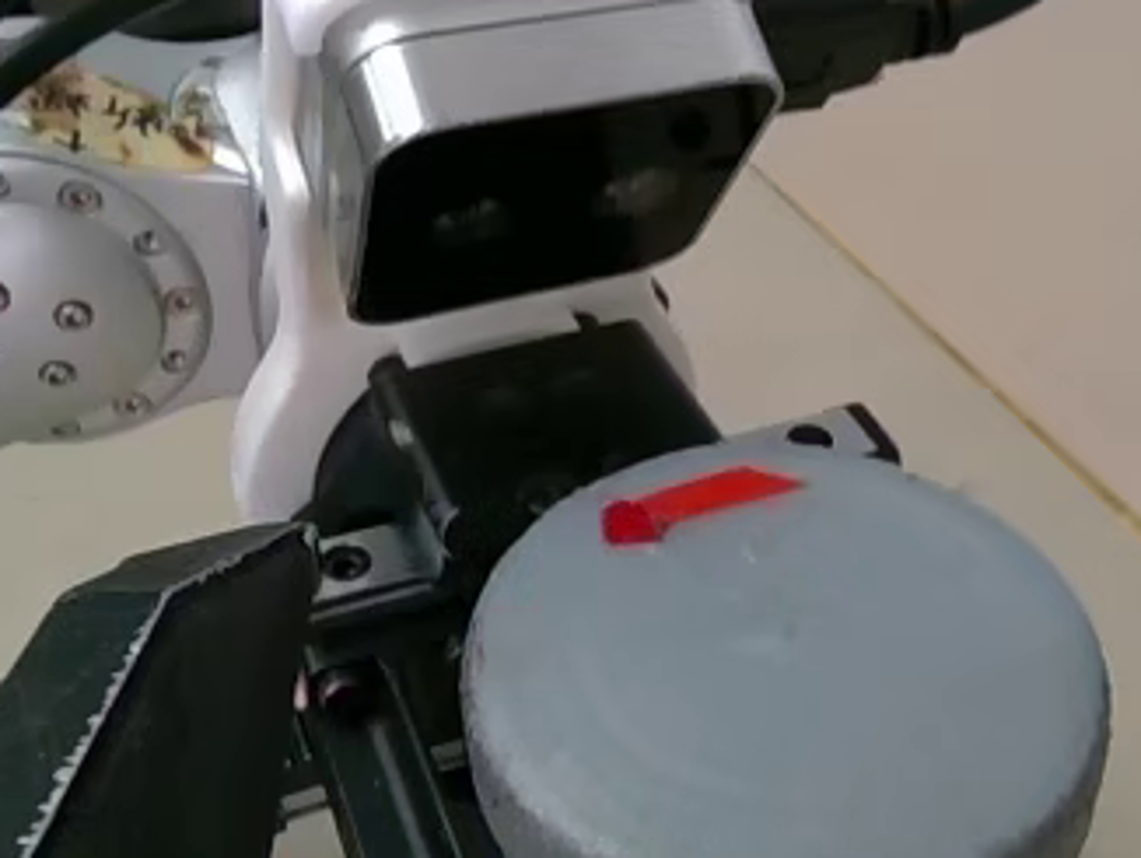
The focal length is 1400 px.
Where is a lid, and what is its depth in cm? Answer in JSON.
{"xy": [785, 698], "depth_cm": 9.8}
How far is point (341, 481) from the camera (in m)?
0.18
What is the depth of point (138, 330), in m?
0.24
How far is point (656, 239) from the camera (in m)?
0.16
